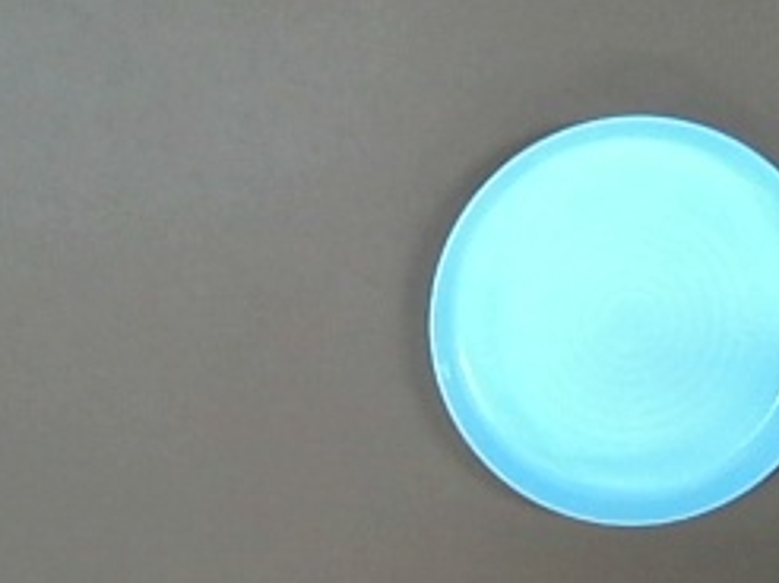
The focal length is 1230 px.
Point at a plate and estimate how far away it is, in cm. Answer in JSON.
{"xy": [638, 312], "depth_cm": 56.7}
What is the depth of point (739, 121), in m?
0.56
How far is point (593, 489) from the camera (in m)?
0.58
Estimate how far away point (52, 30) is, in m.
0.56
